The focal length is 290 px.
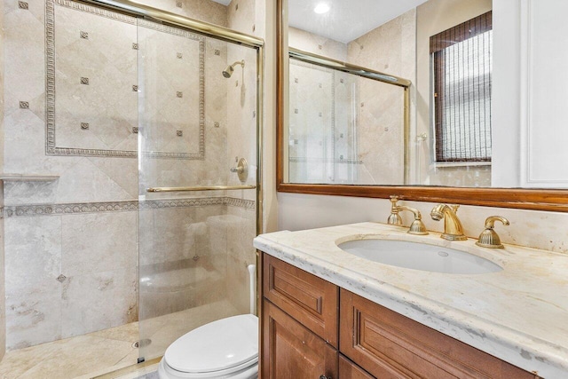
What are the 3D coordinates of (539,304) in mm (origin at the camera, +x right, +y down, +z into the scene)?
(356, 161, 400)

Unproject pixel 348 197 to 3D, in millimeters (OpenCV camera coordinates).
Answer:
(272, 34, 1213)

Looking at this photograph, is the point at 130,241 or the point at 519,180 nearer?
the point at 519,180

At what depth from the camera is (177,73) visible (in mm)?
1561

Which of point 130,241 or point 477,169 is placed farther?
point 130,241

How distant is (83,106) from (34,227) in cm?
79

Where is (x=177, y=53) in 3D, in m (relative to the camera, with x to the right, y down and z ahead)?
(-0.57, -0.73, 1.54)

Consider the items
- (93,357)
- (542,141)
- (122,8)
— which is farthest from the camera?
(93,357)

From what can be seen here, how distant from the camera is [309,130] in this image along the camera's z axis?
1504 millimetres

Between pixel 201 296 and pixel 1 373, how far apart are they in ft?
3.49

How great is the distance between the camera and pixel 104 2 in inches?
46.3

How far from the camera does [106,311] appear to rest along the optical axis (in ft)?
6.27

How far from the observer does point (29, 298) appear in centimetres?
172

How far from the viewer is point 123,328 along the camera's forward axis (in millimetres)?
1928

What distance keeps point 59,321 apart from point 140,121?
4.52 ft

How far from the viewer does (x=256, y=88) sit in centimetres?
166

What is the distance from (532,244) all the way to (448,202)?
0.72 feet

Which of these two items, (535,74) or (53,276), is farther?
(53,276)

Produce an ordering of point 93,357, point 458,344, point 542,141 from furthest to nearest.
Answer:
1. point 93,357
2. point 542,141
3. point 458,344

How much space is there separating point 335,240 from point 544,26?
73cm

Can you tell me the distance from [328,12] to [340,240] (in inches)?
42.9

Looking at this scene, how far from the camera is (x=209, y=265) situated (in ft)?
5.48

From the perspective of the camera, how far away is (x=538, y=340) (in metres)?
0.31
